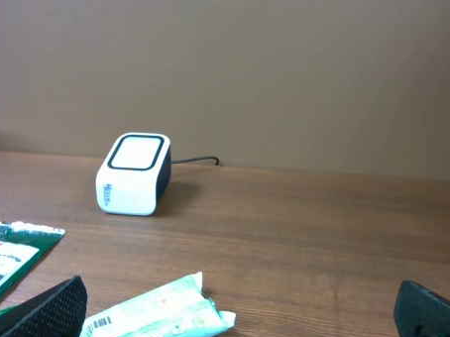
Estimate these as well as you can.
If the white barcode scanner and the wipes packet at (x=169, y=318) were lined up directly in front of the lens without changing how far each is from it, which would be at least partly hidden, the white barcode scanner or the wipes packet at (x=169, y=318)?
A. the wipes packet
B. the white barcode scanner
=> B.
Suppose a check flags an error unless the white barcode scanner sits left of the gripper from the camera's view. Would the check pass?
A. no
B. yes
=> B.
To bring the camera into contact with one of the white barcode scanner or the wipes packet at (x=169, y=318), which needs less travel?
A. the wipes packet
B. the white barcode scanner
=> A.
